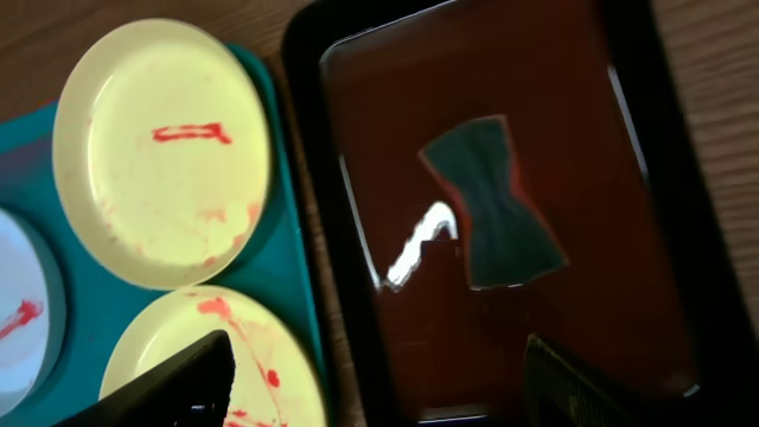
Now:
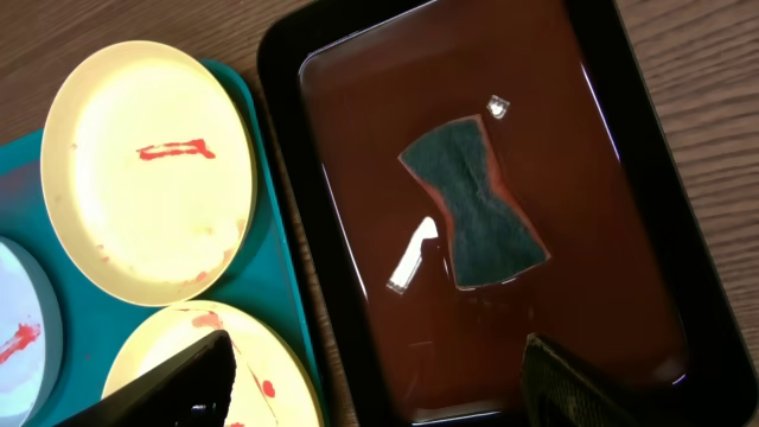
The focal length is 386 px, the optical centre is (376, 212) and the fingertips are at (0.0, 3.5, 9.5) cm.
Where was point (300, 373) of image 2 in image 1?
[306, 363]
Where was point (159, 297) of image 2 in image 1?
[166, 280]
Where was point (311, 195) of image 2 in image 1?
[328, 185]
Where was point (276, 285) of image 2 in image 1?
[286, 274]
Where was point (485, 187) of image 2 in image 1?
[506, 190]
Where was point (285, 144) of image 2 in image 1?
[305, 132]
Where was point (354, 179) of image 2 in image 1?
[372, 172]
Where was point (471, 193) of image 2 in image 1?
[492, 194]
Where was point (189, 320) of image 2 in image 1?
[195, 306]
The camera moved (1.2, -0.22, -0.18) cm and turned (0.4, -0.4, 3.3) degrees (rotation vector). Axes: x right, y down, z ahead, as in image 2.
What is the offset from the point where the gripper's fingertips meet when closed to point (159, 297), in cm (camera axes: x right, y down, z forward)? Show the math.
Same point in image 1: (166, 280)
Lens distortion: small
With the camera's turn undone = (166, 280) rotated by (-0.4, 0.4, -3.3) degrees = (174, 294)
Disparity in x = 174 - 159 = 15 px
Pixels from centre = 174 - 376 = -202 px
Depth = (focal length * move right - pixels from centre * move ahead) / disparity = (386 * 1.2 - (-202) * (-0.18)) / 15 = (463.2 - 36.36) / 15 = 426.84 / 15 = 28.5 cm
Right of the camera = (x - centre x) * depth / focal length = (159 - 376) * 28.5 / 386 = -16.0 cm
Down from the camera = (y - centre y) * depth / focal length = (297 - 212) * 28.5 / 386 = 6.3 cm
Offset = (right, down, depth) - fingertips = (-16.0, 6.3, 28.5) - (0.0, 3.5, 9.5) = (-16.0, 2.8, 19.0) cm
Between the fingers? no
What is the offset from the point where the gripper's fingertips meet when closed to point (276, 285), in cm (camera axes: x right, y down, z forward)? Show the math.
Same point in image 1: (286, 274)
Lens distortion: small
With the camera's turn undone = (286, 274) rotated by (-0.4, 0.4, -3.3) degrees = (293, 282)
Disparity in x = 293 - 276 = 17 px
Pixels from centre = 293 - 376 = -83 px
Depth = (focal length * move right - pixels from centre * move ahead) / disparity = (386 * 1.2 - (-83) * (-0.18)) / 17 = (463.2 - 14.94) / 17 = 448.26 / 17 = 26.4 cm
Right of the camera = (x - centre x) * depth / focal length = (276 - 376) * 26.4 / 386 = -6.8 cm
Down from the camera = (y - centre y) * depth / focal length = (285 - 212) * 26.4 / 386 = 5.0 cm
Offset = (right, down, depth) - fingertips = (-6.8, 5.0, 26.4) - (0.0, 3.5, 9.5) = (-6.8, 1.5, 16.9) cm
Between the fingers? no
